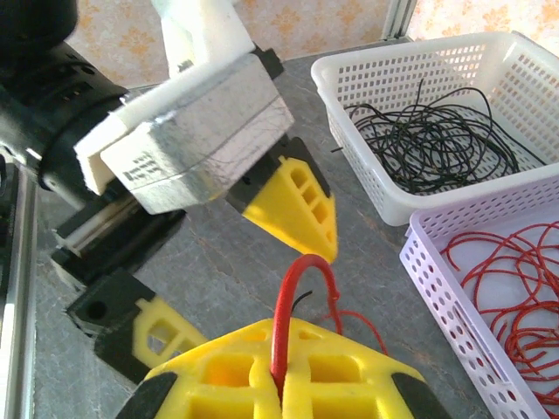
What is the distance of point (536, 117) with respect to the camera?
1.640 ft

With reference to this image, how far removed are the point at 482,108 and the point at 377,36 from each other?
1.084ft

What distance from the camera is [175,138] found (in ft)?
0.30

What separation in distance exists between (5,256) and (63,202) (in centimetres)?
8.8

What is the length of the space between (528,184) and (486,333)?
0.18 m

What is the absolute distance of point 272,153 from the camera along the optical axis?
0.557 ft

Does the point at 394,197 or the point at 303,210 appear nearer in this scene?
the point at 303,210

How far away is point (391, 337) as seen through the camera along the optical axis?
0.35 metres

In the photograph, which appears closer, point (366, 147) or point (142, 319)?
point (142, 319)

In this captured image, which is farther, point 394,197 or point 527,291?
point 527,291

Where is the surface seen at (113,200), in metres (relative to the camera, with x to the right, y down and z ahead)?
(-0.067, -0.002, 0.134)

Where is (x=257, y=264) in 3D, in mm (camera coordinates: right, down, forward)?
(-30, 67, 396)

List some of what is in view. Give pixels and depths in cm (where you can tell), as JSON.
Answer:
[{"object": "red cable", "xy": [282, 319]}, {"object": "dark markings", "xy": [144, 170], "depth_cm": 10.8}]

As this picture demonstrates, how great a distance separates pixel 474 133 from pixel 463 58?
120 millimetres

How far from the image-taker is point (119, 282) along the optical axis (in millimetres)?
119

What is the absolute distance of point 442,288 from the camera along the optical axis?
328 millimetres

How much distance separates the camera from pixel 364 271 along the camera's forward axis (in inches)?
15.51

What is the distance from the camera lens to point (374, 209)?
0.45m
